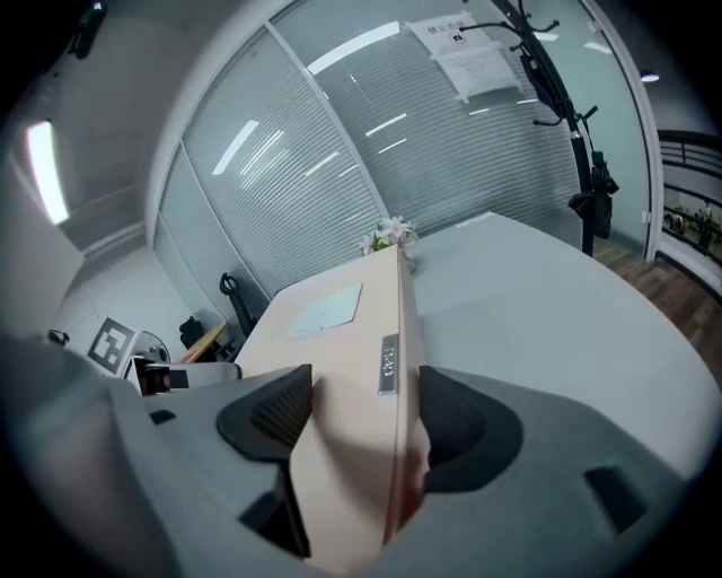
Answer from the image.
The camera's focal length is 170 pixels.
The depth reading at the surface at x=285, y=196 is 82.8 centimetres.
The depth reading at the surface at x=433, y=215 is 71.5 centimetres.
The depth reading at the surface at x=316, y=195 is 79.4 centimetres.
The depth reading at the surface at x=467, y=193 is 62.4 centimetres.
